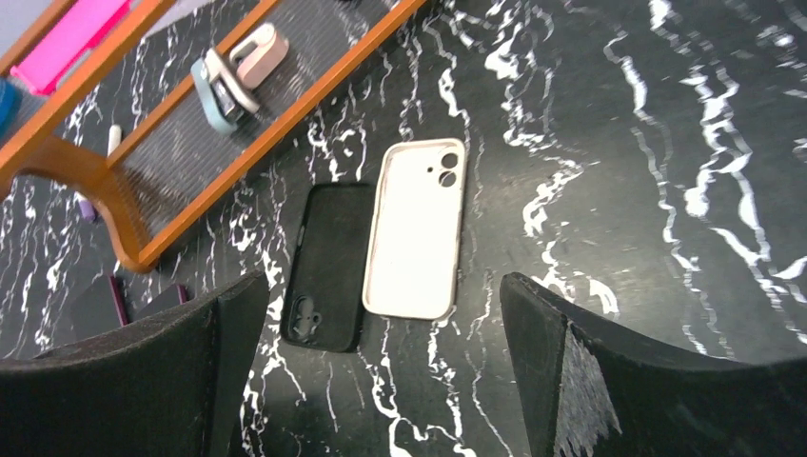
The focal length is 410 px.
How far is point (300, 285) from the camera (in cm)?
37.9
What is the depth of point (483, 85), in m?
0.366
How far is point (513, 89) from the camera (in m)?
0.353
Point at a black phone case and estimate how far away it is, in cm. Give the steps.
Position in the image: (324, 309)
Opposite edges: (316, 347), (345, 183)
Size in pixels = √((345 - 316)² + (347 - 183)²) = 167 px
True size ≈ 15.1 cm
Depth = focal length × true size / size in pixels = 410 × 15.1 / 167 = 37.1 cm
